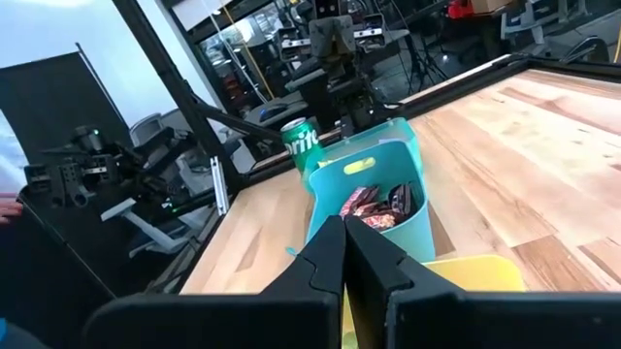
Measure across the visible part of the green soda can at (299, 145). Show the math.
Actual span ≈ 6.2 cm
Endpoints: (289, 151), (317, 137)
Span in pixels = √((317 − 289)² + (151 − 137)²) = 31 px
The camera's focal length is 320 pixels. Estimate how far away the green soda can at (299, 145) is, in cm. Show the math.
Distance = focal length × actual span / span in pixels = 320 × 6.2 / 31 = 64.0 cm
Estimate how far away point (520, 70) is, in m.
0.677
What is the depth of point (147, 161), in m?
0.839
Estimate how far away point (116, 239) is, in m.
2.249
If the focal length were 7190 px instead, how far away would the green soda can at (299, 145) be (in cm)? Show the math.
Distance = focal length × actual span / span in pixels = 7190 × 6.2 / 31 = 1438.0 cm
